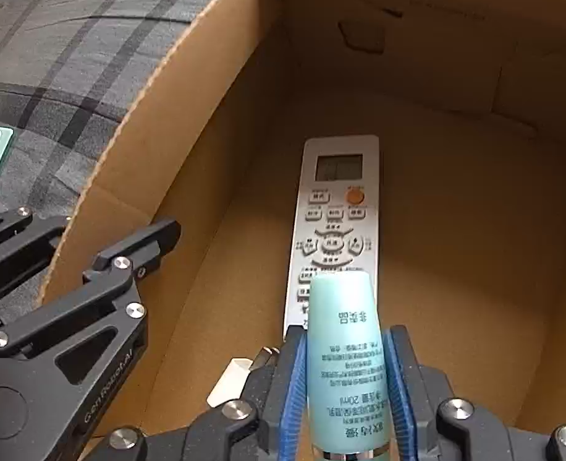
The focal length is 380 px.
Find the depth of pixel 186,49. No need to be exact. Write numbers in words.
six inches
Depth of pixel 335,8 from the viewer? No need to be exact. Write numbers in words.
seven inches
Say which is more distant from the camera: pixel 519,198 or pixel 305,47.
pixel 305,47
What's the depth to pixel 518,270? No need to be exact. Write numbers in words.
seven inches
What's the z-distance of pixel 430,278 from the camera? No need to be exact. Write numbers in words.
eight inches
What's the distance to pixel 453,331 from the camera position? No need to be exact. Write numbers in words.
seven inches
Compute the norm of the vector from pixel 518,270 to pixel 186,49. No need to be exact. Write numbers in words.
eight inches
